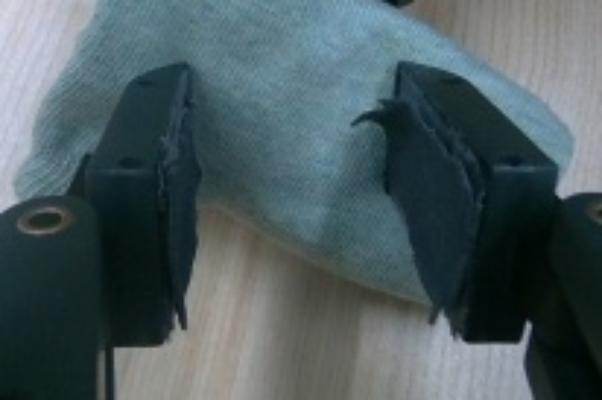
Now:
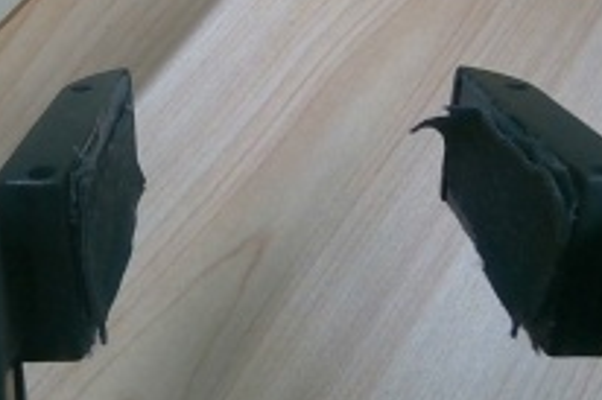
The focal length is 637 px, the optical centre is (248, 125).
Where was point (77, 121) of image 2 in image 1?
on the gripper
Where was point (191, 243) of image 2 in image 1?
out of view
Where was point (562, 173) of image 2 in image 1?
on the gripper
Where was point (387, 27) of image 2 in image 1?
out of view
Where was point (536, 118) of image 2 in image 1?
on the gripper
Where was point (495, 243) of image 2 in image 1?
on the gripper
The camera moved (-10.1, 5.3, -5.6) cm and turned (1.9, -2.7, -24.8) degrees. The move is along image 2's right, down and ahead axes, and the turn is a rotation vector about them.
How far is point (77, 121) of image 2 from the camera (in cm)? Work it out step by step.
In image 1: it moves with the camera, so can't triangulate
Estimated depth ≈ 8.8 cm
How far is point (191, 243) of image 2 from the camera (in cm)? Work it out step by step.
In image 1: out of view, so can't triangulate
Estimated depth ≈ 15.8 cm
